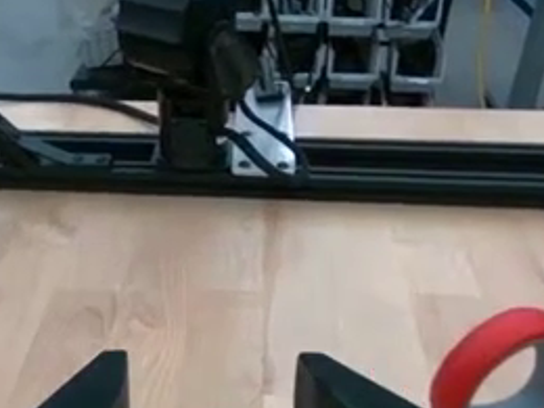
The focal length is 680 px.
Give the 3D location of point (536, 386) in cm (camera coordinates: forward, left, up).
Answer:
(19.9, -7.2, -5.1)

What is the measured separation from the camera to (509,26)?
331.6 centimetres

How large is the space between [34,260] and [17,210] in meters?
0.073

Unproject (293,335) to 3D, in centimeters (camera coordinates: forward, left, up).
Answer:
(41.6, -1.2, -8.1)

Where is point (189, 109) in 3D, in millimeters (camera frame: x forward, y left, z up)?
(519, 64, 71)

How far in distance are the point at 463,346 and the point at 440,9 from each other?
206.4 cm

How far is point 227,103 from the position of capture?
0.526 meters

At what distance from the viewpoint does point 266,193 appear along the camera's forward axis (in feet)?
1.801

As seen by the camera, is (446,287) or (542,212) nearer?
(446,287)

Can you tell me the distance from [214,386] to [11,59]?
298.4 cm

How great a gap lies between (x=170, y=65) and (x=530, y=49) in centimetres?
220.1

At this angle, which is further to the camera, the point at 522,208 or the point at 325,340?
the point at 522,208

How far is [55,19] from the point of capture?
3511 millimetres

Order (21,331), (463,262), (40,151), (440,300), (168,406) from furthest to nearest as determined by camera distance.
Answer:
1. (40,151)
2. (463,262)
3. (440,300)
4. (21,331)
5. (168,406)

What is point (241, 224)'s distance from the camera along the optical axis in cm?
51.7

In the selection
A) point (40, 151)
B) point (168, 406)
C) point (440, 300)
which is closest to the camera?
point (168, 406)

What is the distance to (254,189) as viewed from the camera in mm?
548

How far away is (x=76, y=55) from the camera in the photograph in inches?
121.09

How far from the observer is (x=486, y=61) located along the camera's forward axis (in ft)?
9.641

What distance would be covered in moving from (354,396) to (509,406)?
12.4 cm

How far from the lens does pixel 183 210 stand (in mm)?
530

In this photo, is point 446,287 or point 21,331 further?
point 446,287

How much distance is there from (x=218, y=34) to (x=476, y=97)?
2340 millimetres
